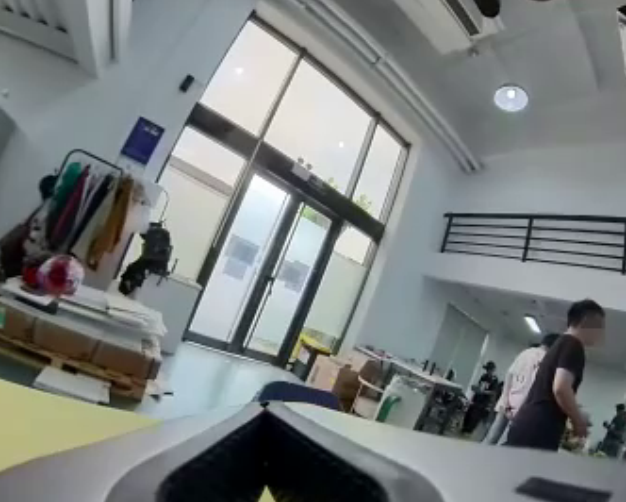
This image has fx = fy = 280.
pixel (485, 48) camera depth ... 383.7 cm.
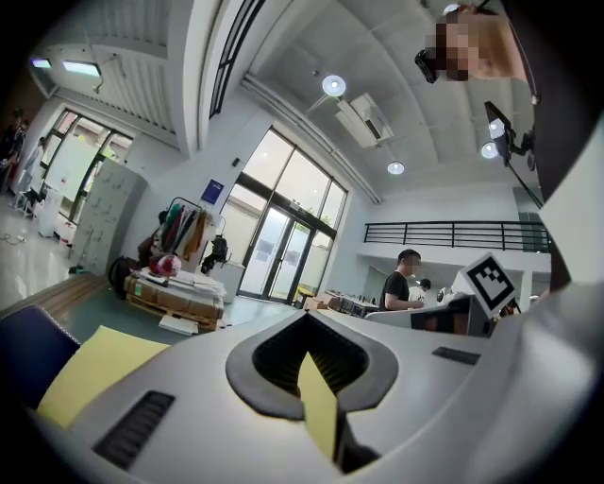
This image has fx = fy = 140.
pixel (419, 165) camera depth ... 409.8 cm.
